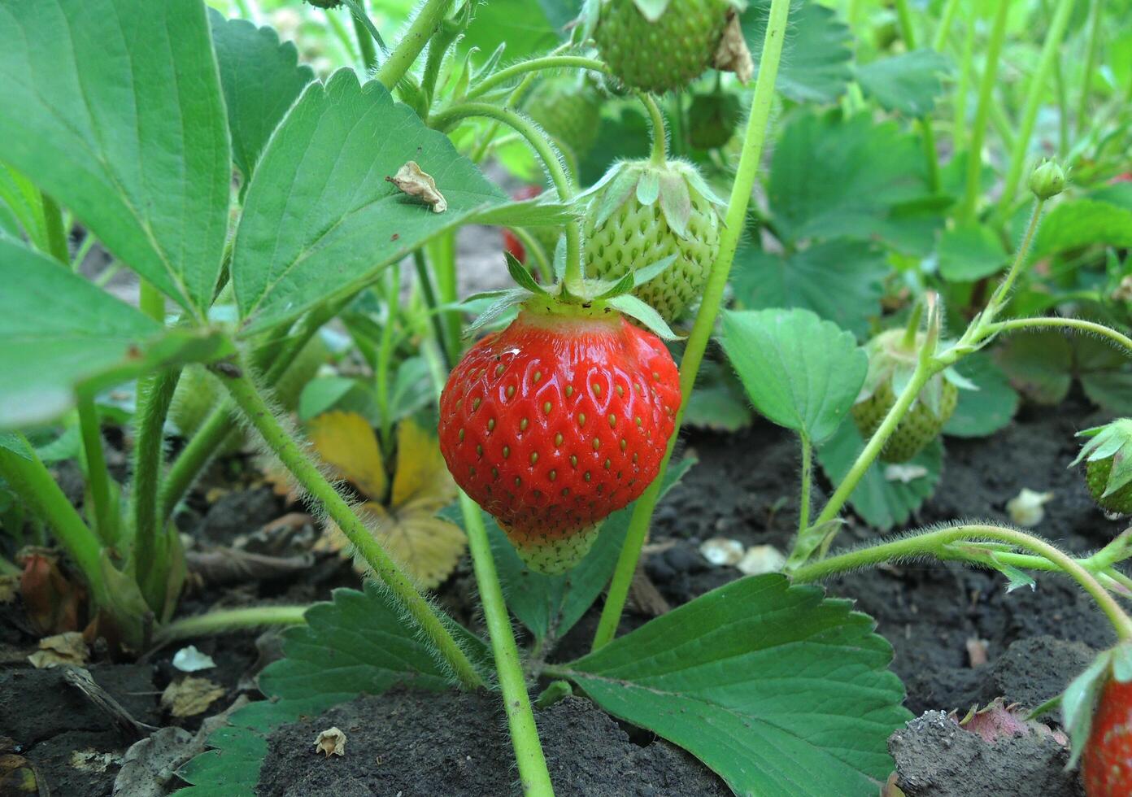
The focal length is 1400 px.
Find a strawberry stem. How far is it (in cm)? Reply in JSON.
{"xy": [346, 520], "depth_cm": 18.0}
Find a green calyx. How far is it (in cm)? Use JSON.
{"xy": [573, 299], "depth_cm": 18.8}
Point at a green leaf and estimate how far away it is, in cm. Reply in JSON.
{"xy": [341, 201], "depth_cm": 17.5}
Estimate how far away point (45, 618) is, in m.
0.230
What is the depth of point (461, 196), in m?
0.180
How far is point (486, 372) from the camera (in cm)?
18.8
